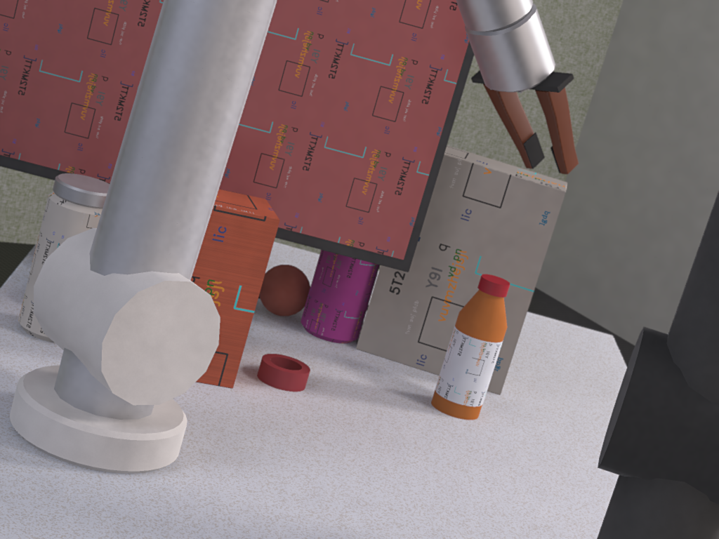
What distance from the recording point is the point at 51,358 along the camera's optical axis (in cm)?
154.9

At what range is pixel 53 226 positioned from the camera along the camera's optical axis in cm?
156.0

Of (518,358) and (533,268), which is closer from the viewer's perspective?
(533,268)

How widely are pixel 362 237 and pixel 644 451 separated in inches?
23.65

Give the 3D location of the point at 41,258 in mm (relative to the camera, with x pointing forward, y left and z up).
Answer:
(1572, 293, 10)

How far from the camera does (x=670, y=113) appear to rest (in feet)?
17.061

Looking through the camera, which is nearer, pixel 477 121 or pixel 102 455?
pixel 102 455

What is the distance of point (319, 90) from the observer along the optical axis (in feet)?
5.600

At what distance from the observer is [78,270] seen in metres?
1.354

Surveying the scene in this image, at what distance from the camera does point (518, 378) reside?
1.898 meters

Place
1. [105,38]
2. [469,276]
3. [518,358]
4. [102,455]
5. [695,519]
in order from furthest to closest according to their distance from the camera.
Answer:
[518,358]
[469,276]
[105,38]
[102,455]
[695,519]

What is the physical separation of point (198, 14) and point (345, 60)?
431mm

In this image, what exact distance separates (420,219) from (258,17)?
1.617 ft

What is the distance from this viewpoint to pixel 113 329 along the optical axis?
1.302 metres

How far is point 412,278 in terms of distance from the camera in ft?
5.927

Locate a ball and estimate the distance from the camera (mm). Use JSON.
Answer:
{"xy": [284, 290], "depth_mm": 1840}

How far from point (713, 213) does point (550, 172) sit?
431.5 centimetres

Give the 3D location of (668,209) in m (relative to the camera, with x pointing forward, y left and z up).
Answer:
(5.182, -0.937, 0.182)
